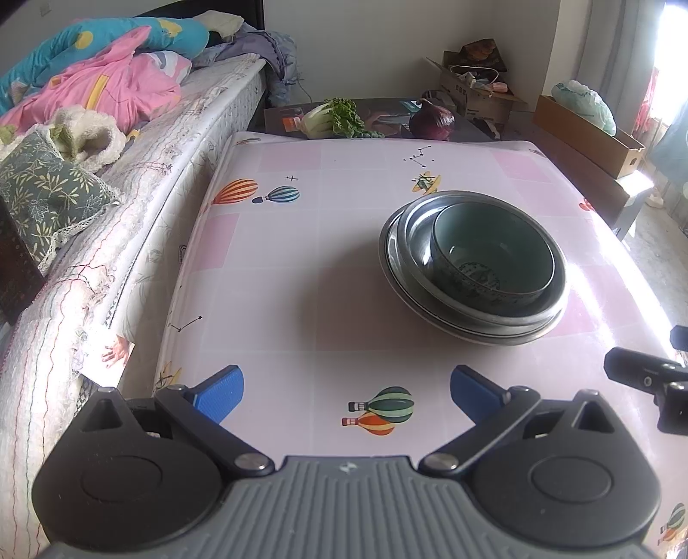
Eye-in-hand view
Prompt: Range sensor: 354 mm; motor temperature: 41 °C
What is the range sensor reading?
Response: The range sensor reads 354 mm.

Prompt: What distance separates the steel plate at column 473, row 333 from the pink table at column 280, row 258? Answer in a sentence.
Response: The direct distance between the steel plate at column 473, row 333 and the pink table at column 280, row 258 works out to 21.2 cm.

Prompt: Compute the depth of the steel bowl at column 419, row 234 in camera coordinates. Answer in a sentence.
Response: Relative to the camera, the steel bowl at column 419, row 234 sits at a depth of 28.5 cm.

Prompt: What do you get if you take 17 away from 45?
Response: You get 28.

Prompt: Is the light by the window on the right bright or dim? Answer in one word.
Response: Bright

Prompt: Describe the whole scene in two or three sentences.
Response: A black gripper with blue pads reaches over a pink and white table printed with hot air balloons, where a green bowl sits inside stacked metal dishes. A bed with blankets and a cushion is on the left. Behind the table are a leafy vegetable, a round purple one and some cardboard boxes.

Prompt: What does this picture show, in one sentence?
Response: It shows a gripper facing a patterned table that holds a bowl in a stack of metal dishes, with a bed beside it.

